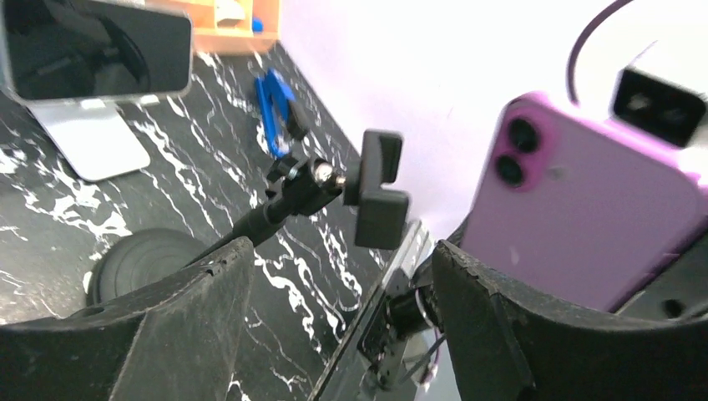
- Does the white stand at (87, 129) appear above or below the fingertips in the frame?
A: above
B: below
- A
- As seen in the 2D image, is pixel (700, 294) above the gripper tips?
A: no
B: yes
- A
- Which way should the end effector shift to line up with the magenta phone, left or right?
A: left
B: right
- B
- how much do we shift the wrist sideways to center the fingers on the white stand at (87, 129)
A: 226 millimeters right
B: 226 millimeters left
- B
